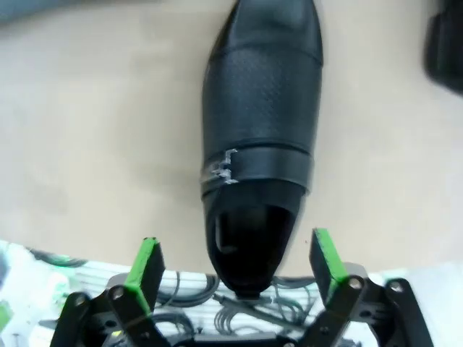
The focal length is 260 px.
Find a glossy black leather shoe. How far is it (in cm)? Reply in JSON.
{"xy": [262, 81], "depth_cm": 17.5}
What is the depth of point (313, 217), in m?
0.297
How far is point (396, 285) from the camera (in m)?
0.083
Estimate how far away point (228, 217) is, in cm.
19.5
